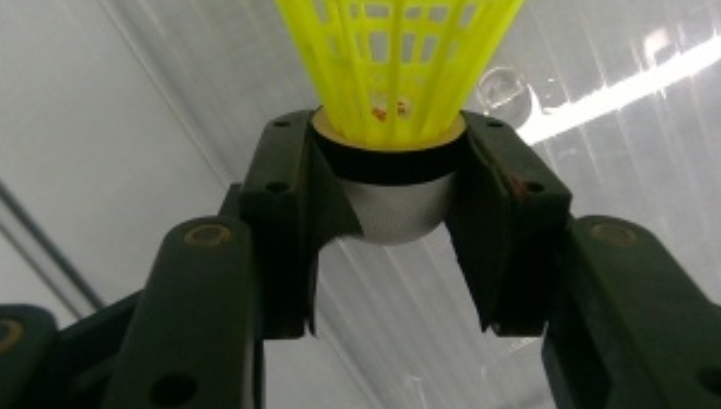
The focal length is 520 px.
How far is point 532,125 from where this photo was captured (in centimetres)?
14.0

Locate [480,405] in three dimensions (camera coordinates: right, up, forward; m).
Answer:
(0.038, -0.064, 0.167)

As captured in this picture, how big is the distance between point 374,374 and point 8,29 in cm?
13.4

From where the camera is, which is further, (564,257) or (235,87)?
(235,87)

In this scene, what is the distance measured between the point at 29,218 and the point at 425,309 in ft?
0.364

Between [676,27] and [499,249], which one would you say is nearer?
[499,249]

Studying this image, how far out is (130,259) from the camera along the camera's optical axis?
14.1cm

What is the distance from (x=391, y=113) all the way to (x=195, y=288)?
44 millimetres

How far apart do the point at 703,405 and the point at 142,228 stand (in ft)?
0.420

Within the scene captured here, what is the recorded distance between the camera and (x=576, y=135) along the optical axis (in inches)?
5.60

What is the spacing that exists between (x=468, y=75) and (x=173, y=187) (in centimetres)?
8.4

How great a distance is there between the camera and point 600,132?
0.467ft

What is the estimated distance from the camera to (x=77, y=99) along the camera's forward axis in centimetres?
12.7

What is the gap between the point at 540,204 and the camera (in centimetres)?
8.0

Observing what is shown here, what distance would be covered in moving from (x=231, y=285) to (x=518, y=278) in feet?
0.152

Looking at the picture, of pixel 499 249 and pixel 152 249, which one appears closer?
pixel 499 249

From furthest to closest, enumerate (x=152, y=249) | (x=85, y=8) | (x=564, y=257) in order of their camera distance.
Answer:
(x=152, y=249)
(x=85, y=8)
(x=564, y=257)

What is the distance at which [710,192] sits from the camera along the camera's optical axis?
151mm

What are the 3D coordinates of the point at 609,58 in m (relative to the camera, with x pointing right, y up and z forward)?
(0.066, 0.039, 0.136)

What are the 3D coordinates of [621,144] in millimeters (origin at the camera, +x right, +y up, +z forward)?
(73, 17, 144)

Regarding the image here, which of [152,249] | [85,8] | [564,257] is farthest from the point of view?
[152,249]

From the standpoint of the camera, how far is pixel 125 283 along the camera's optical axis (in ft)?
0.470

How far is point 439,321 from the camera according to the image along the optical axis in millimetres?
156
